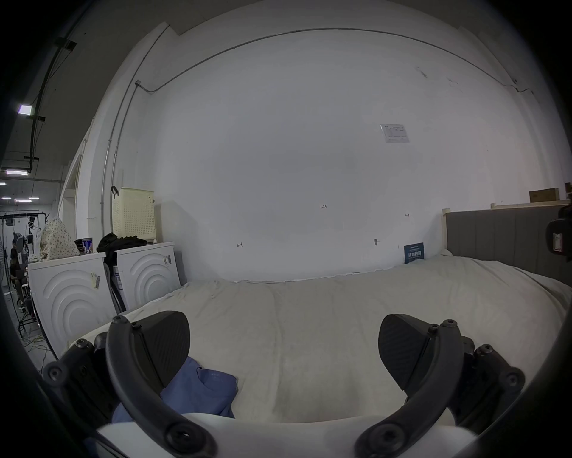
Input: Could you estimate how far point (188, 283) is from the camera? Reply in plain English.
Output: The camera sees point (188, 283) at a depth of 107.1 cm.
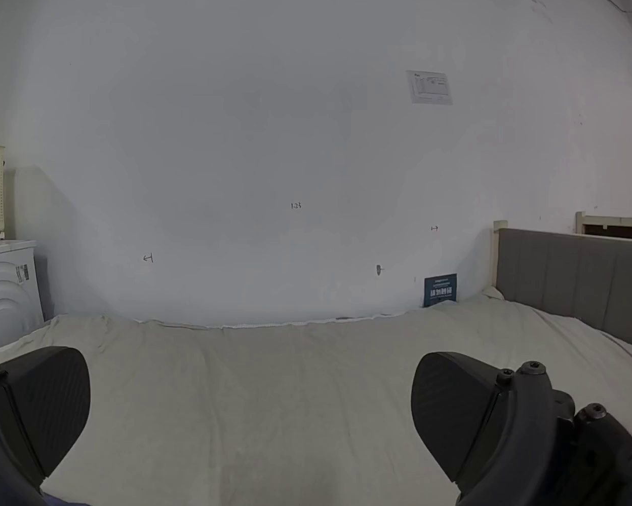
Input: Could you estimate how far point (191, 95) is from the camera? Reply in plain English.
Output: The camera sees point (191, 95) at a depth of 100.3 cm.
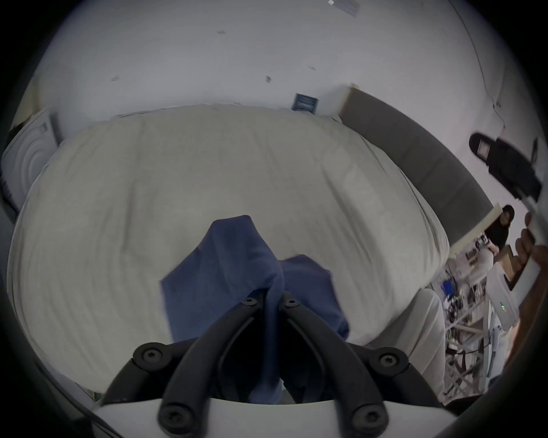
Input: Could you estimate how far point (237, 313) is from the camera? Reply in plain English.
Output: The camera sees point (237, 313) at a depth of 7.6 cm.
